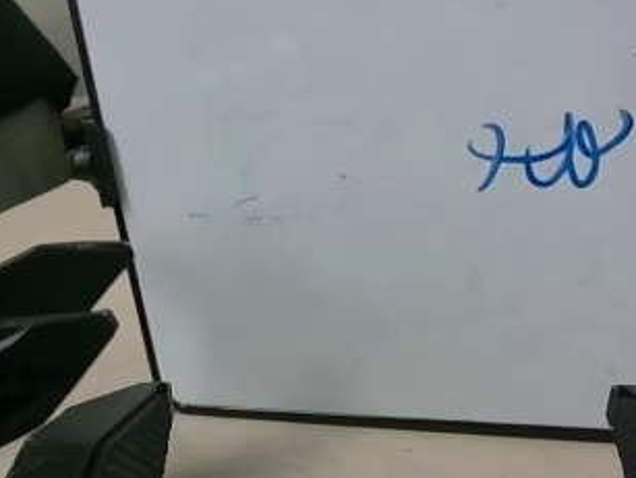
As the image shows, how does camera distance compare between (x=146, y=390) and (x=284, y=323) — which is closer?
(x=146, y=390)

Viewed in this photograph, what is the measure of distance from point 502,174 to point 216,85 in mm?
103

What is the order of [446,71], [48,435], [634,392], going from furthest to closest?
[446,71]
[634,392]
[48,435]

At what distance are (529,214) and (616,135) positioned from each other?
34mm

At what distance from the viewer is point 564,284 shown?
0.255 metres

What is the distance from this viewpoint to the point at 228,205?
0.985 ft

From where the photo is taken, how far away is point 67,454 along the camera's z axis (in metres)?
0.074

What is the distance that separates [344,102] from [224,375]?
0.402 ft

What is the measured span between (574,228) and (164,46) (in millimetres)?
152

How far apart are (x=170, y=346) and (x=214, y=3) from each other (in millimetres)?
136

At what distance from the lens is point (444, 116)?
256 millimetres

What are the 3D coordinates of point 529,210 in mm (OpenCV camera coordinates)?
(64, -9, 253)

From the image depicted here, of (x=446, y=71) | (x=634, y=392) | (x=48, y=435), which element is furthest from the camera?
(x=446, y=71)

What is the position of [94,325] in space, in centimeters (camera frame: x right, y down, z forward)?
(-5.9, 2.3, 21.2)

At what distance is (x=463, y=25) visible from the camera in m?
0.246

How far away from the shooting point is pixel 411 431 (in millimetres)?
299

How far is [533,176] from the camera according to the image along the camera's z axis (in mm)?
250

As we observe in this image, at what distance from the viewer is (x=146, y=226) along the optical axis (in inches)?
12.59

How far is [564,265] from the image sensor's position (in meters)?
0.253

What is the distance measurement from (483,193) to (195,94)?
0.351 feet

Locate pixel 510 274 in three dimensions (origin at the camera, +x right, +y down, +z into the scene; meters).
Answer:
(0.061, 0.011, 0.262)

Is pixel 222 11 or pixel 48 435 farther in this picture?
pixel 222 11

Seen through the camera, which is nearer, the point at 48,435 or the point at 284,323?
the point at 48,435
